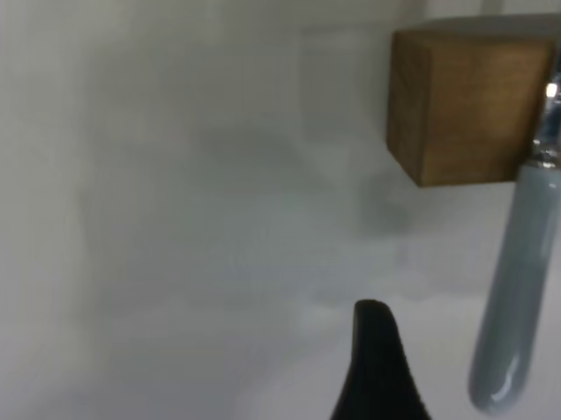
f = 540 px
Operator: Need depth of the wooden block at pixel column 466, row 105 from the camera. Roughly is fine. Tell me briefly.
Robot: 11 cm, roughly.
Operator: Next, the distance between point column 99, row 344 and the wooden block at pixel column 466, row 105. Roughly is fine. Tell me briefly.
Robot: Roughly 13 cm.
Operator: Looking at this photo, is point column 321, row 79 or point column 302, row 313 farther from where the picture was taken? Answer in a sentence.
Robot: My answer is point column 302, row 313.
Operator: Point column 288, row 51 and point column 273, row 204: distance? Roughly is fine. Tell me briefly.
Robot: Straight line: 4 cm.
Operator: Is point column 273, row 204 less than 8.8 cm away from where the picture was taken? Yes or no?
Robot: no
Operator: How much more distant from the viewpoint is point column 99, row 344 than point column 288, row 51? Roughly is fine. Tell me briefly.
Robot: Just about 3 cm.
